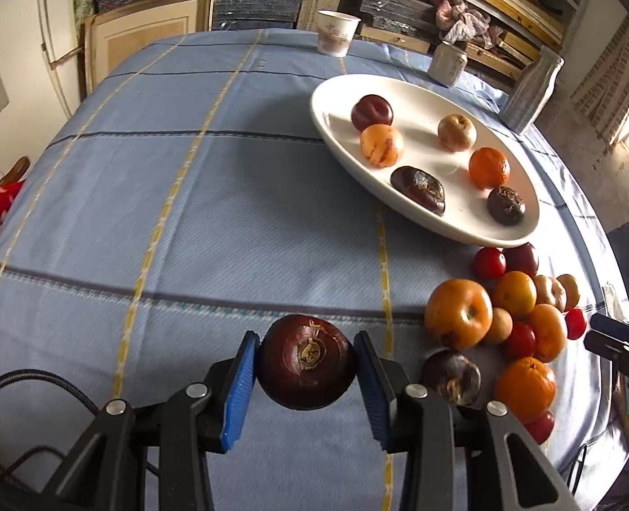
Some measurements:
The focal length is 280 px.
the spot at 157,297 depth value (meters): 0.15
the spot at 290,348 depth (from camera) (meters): 0.10
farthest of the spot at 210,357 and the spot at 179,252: spot at 179,252
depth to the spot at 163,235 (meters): 0.17
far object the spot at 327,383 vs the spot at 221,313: spot at 221,313
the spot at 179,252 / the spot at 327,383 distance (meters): 0.13
